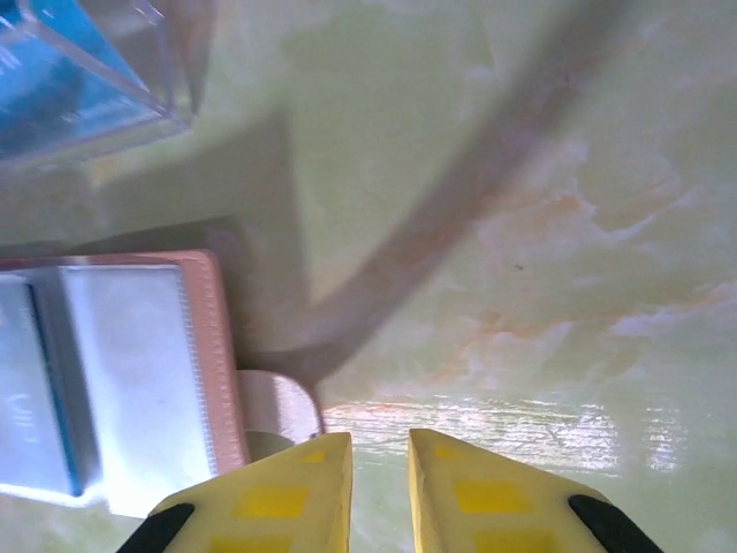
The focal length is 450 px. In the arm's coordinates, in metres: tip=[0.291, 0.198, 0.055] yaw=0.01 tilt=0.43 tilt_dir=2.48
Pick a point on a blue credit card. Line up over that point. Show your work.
Blue credit card: pixel (37, 460)
Where the gripper would land: (429, 373)
Offset right in the image ~ -0.153 m
Offset up in the image ~ -0.046 m
Image right, in the arm's axes = (cos(yaw), sin(yaw)) = (cos(0.01), sin(0.01)) = (1.000, 0.010)
Image up, in the arm's axes = (-sin(yaw), cos(yaw)) = (-0.010, 1.000)
Move = offset right * image right + offset up * image up = -0.153 * (1.000, 0.010) + (-0.046) * (-0.010, 1.000) = (-0.153, -0.048) m
New position = tip + move = (0.291, 0.198) + (-0.153, -0.048) = (0.138, 0.150) m
Length of the move = sqrt((-0.153)**2 + (-0.048)**2) = 0.160 m
Lined up already (within 0.02 m)? 0.160 >= 0.02, so no
